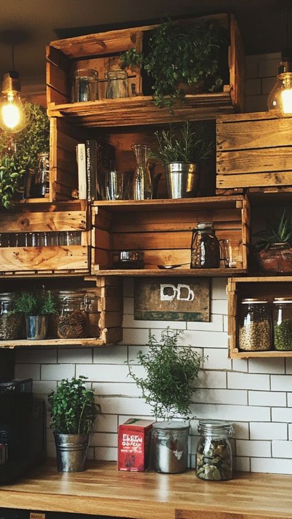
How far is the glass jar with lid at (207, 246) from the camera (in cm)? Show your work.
Opposite edges: (206, 222), (205, 268)
True size ≈ 20.0 cm
Size in pixels = sqrt((206 - 205)^2 + (268 - 222)^2) = 46 px
Focal length ≈ 640 px
Distance from the camera = focal length * true size / size in pixels = 640 * 20.0 / 46 = 278.3 cm
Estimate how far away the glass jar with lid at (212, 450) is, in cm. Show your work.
Opposite edges: (215, 420), (213, 481)
True size ≈ 26.4 cm
Size in pixels = sqrt((215 - 213)^2 + (481 - 420)^2) = 61 px
Distance from the camera = focal length * true size / size in pixels = 640 * 26.4 / 61 = 277.0 cm
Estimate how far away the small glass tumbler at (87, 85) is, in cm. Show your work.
Opposite edges: (86, 69), (86, 102)
True size ≈ 15.0 cm
Size in pixels = 102 - 69 = 33 px
Distance from the camera = focal length * true size / size in pixels = 640 * 15.0 / 33 = 290.9 cm
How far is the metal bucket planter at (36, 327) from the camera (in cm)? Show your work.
Opposite edges: (37, 315), (37, 340)
True size ≈ 11.5 cm
Size in pixels = 340 - 315 = 25 px
Distance from the camera = focal length * true size / size in pixels = 640 * 11.5 / 25 = 294.4 cm
